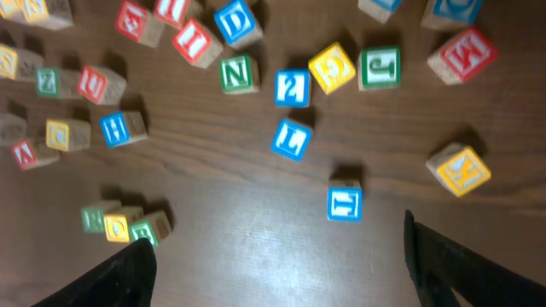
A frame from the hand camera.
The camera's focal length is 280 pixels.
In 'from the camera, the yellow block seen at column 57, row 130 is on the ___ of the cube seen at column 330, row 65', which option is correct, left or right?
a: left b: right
a
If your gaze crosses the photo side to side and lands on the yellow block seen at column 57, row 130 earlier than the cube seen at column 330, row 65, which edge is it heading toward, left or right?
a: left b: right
b
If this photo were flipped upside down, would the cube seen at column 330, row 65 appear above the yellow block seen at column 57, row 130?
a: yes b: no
b
